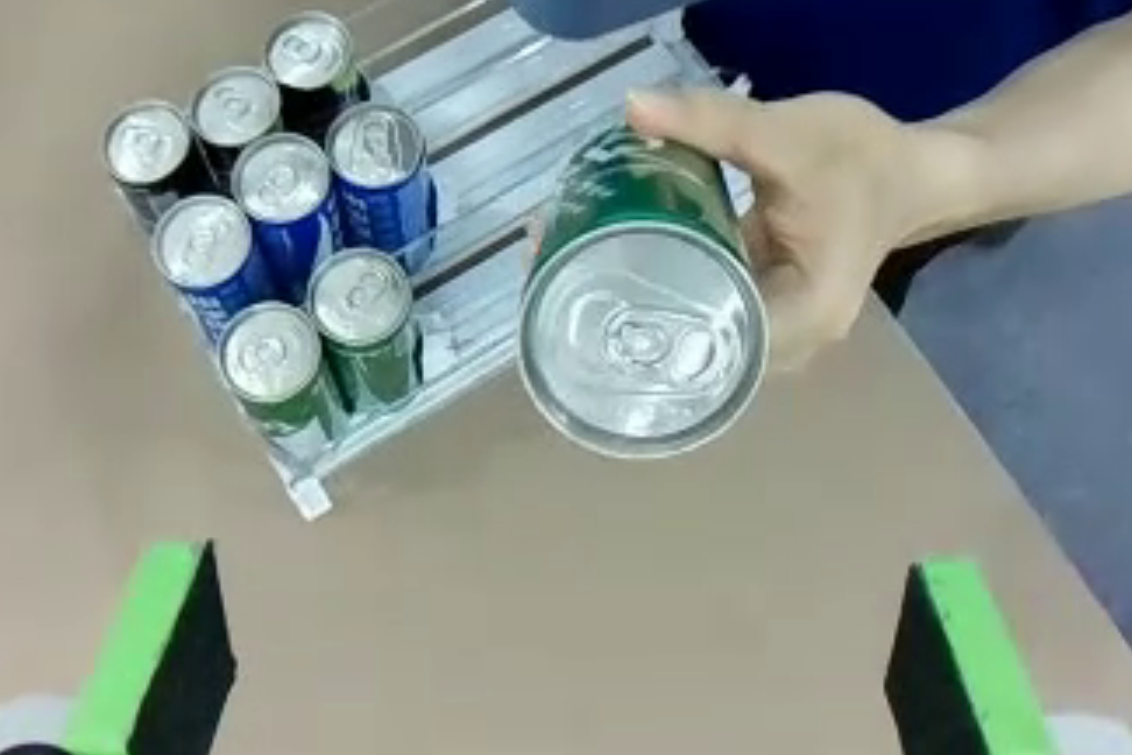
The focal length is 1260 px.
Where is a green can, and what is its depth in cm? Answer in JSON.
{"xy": [358, 302], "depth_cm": 62.1}
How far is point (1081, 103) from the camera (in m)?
0.524
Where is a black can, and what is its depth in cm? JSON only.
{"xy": [319, 78], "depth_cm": 69.2}
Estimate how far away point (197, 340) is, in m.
0.758
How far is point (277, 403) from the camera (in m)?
0.607
